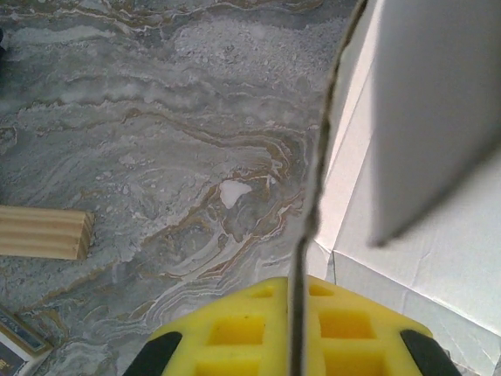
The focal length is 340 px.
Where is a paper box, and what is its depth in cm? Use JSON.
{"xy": [454, 246], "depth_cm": 24.3}
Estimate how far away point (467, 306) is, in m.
0.235
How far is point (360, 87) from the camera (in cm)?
26.5
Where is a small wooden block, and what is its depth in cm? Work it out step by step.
Position in the image: (39, 232)
Opposite edges: (44, 258), (47, 209)
Span in pixels = sqrt((47 - 44)^2 + (258 - 209)^2) = 49 px
Actual span ≈ 2.9 cm
Distance from the camera = focal length * actual span / span in pixels = 340 * 2.9 / 49 = 20.1 cm
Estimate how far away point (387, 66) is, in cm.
27.0
